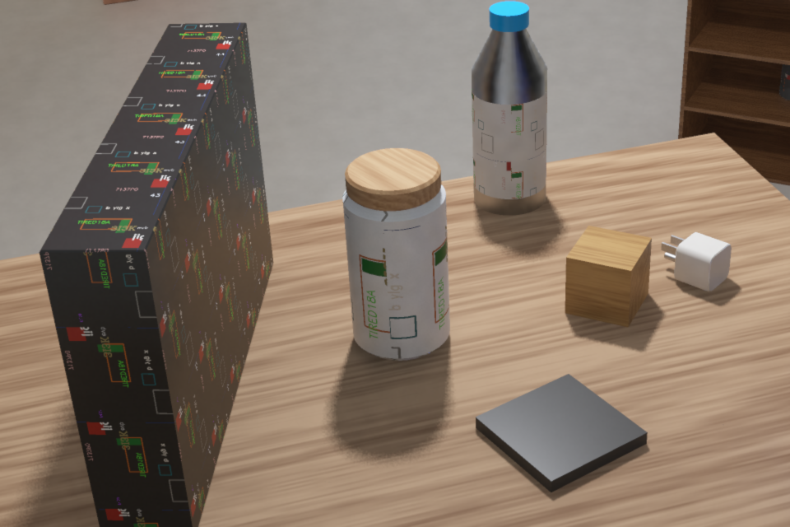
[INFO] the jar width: 66 mm
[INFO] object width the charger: 51 mm
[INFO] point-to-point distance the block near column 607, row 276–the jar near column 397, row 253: 157 mm
